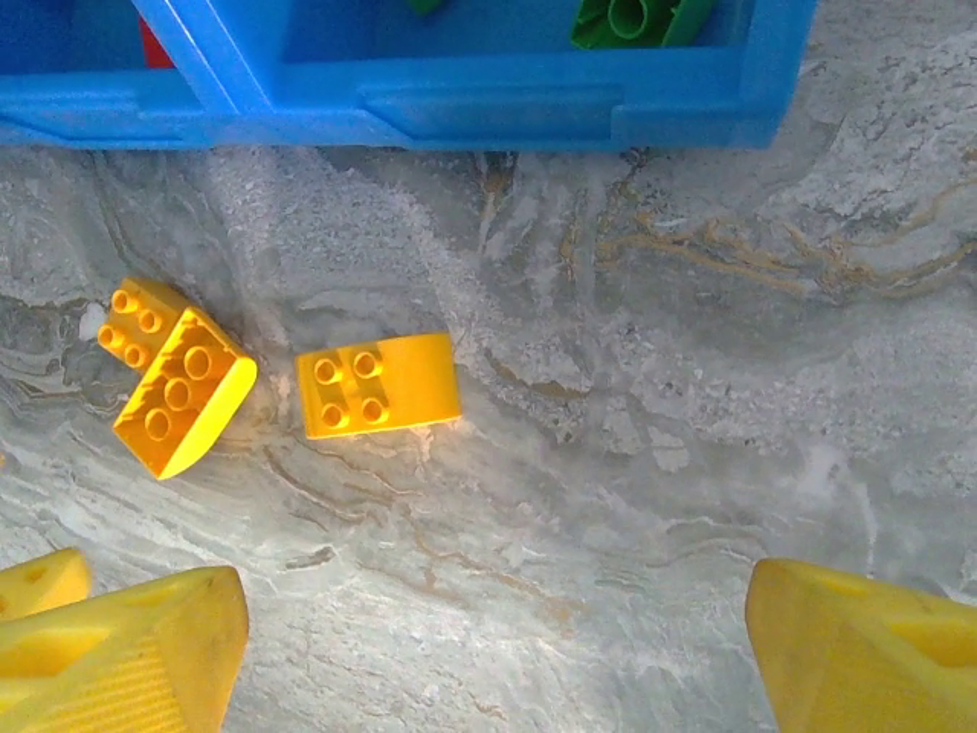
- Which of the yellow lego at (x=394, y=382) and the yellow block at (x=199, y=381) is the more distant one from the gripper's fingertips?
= yellow block
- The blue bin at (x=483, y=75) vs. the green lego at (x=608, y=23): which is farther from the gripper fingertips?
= green lego
